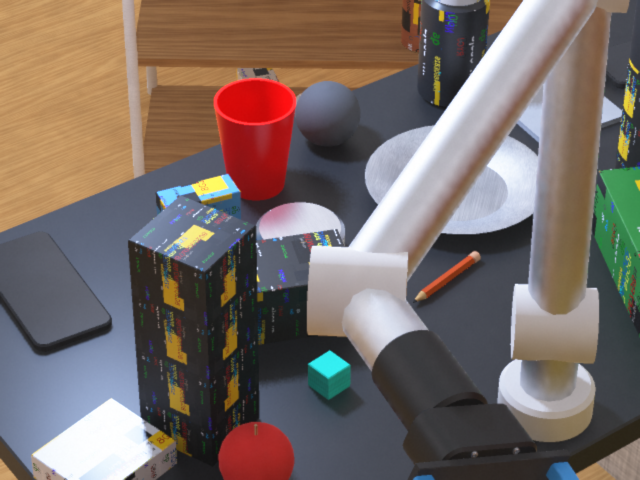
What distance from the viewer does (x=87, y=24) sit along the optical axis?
3689mm

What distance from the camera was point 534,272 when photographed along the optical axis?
60.03 inches

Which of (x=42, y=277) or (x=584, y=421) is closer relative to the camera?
(x=584, y=421)

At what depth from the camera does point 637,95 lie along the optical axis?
177.0 cm

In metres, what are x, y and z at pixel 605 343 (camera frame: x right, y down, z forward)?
(0.257, 0.093, 1.689)

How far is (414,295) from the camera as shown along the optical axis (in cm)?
173.9

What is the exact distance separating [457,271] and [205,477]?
0.344 metres

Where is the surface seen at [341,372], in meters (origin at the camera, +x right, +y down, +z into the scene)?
(0.019, 0.114, 1.621)

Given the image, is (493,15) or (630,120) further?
(493,15)

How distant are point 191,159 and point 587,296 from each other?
52.3 cm

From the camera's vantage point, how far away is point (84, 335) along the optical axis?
1.686 meters

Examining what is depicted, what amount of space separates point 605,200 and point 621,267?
0.070 m

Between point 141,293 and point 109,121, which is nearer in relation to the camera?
point 141,293

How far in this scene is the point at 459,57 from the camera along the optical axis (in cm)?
193.2

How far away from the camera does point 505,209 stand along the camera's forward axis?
1.831 meters

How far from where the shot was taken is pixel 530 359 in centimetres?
155.3

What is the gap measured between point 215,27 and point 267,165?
56.02 inches
